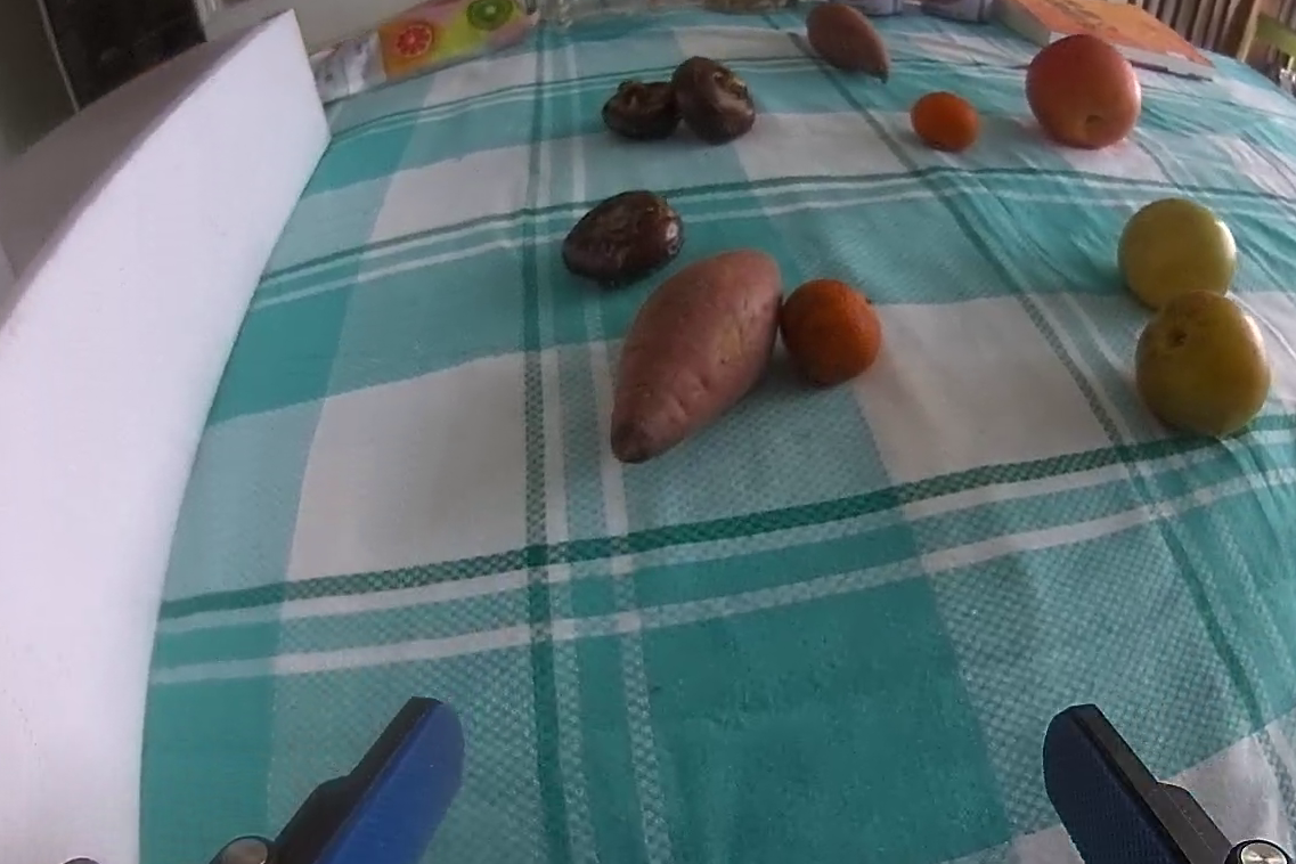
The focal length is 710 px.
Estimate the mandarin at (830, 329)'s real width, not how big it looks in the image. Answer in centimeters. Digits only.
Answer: 2.9
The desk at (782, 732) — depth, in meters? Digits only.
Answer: 0.154
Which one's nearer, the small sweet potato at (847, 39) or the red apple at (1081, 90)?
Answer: red apple
